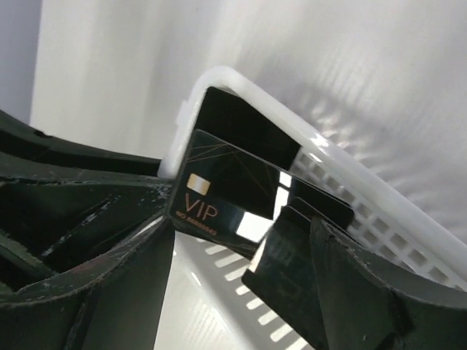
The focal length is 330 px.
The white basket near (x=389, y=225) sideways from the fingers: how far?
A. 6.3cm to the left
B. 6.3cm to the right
B.
